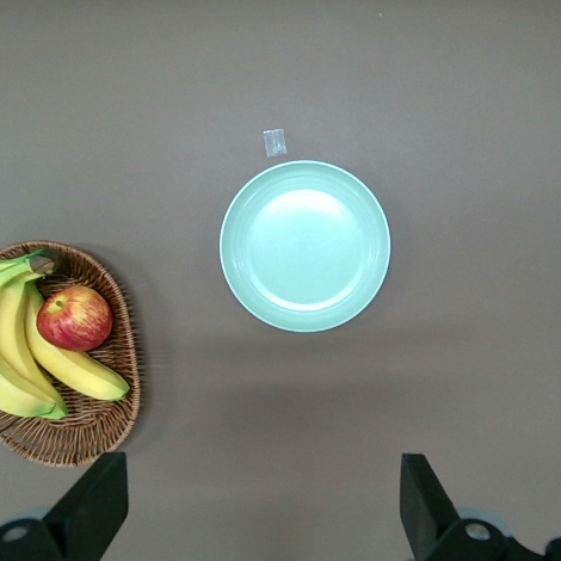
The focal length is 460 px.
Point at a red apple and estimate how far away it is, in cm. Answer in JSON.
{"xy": [74, 319], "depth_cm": 51.5}
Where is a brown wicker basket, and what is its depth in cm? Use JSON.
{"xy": [93, 429], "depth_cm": 57.6}
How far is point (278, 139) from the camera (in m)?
0.544
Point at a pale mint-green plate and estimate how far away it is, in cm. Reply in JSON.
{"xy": [306, 229], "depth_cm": 55.2}
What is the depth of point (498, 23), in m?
0.521
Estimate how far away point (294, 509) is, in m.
0.597
